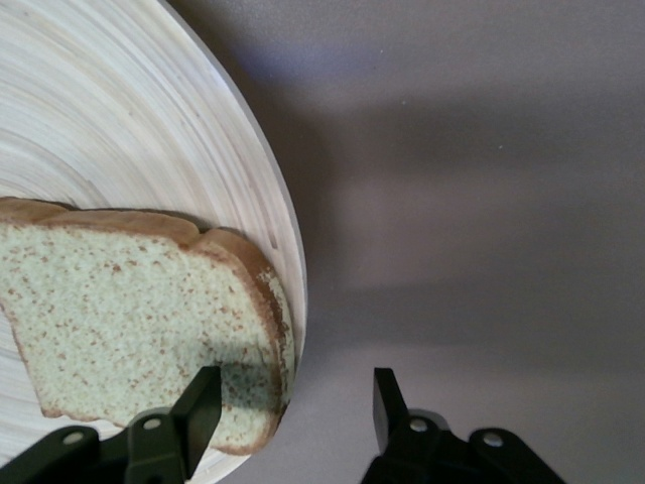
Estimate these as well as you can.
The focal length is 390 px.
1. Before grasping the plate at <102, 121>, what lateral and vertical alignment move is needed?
left by 7.6 cm; up by 10.8 cm
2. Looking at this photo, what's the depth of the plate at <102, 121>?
about 15.1 cm
